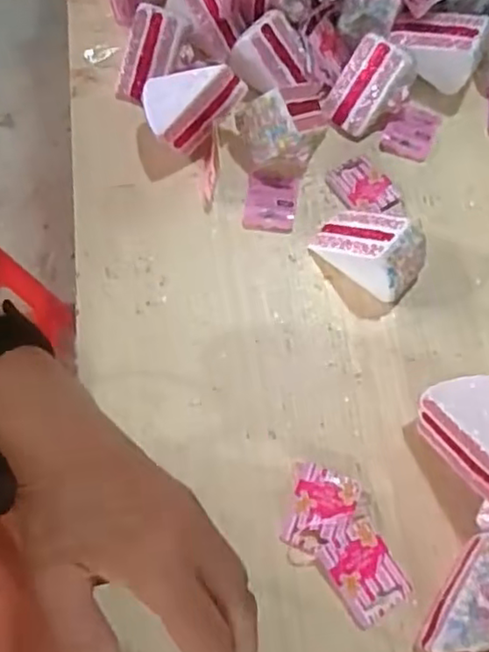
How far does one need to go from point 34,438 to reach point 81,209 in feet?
1.17

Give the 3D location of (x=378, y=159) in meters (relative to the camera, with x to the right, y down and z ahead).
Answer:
(0.132, -0.166, 0.636)

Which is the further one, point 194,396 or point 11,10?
point 11,10

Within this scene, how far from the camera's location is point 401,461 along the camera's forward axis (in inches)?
21.32

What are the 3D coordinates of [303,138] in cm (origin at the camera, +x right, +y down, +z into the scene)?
(5.4, -17.4, 58.8)

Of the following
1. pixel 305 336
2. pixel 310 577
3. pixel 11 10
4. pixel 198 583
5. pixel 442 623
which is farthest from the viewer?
pixel 11 10

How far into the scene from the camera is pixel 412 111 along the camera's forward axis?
641 mm

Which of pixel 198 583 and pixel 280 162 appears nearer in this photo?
pixel 198 583

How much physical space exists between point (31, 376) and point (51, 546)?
0.08 m

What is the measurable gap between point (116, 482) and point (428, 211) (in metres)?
0.44

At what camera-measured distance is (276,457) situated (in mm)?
531

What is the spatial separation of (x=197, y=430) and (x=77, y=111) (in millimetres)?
357

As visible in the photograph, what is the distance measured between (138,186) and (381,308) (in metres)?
0.26

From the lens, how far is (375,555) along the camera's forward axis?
1.639 ft

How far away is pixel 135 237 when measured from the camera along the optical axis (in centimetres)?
60.0

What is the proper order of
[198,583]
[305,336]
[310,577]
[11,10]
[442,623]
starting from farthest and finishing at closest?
[11,10], [305,336], [310,577], [442,623], [198,583]

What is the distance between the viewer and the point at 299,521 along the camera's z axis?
1.679ft

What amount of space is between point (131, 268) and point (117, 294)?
1.10 inches

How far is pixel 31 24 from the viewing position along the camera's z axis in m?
1.61

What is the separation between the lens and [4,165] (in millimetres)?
1520

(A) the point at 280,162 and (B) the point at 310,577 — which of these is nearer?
(B) the point at 310,577

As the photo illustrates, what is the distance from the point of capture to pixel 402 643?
19.54 inches

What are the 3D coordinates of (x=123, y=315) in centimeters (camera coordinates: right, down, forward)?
(-10.8, -1.0, 57.3)
